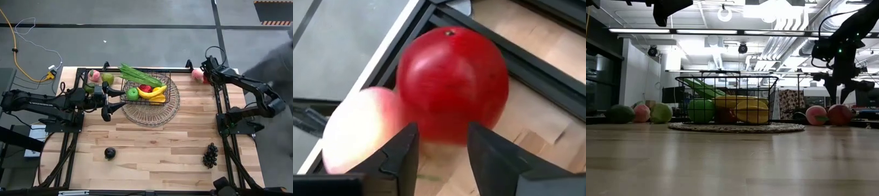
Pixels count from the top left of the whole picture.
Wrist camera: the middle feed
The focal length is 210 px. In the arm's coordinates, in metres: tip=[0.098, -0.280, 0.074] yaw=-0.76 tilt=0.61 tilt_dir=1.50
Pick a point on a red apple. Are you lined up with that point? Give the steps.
Red apple: at (453, 87)
Going straight down, the gripper lands at: (457, 126)
Offset right in the image ≈ 0.001 m
Offset up in the image ≈ 0.023 m
Image right, in the arm's axes = (cos(yaw), sin(yaw)) = (cos(-0.76), sin(-0.76)) = (0.725, -0.689)
Image up, in the arm's axes = (-sin(yaw), cos(yaw)) = (0.689, 0.725)
Move = offset right × image right + offset up × image up = 0.001 × (0.725, -0.689) + 0.023 × (0.689, 0.725) = (0.017, 0.016) m
Target = tip + move = (0.098, -0.280) + (0.017, 0.016) = (0.115, -0.264) m
Length of the move = √(0.017² + 0.016²) = 0.023 m
Lined up (within 0.02 m)? 0.023 ≥ 0.02, so no
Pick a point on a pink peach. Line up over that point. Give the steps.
Pink peach: at (359, 129)
Going straight down, the gripper lands at: (457, 126)
Offset right in the image ≈ -0.068 m
Offset up in the image ≈ -0.003 m
Image right, in the arm's axes = (cos(yaw), sin(yaw)) = (cos(-0.76), sin(-0.76)) = (0.725, -0.689)
Image up, in the arm's axes = (-sin(yaw), cos(yaw)) = (0.689, 0.725)
Move = offset right × image right + offset up × image up = -0.068 × (0.725, -0.689) + (-0.003) × (0.689, 0.725) = (-0.051, 0.045) m
Target = tip + move = (0.098, -0.280) + (-0.051, 0.045) = (0.047, -0.235) m
Length of the move = √((-0.051)² + 0.045²) = 0.068 m
Lined up to begin with (within 0.02 m)? 0.068 ≥ 0.02, so no
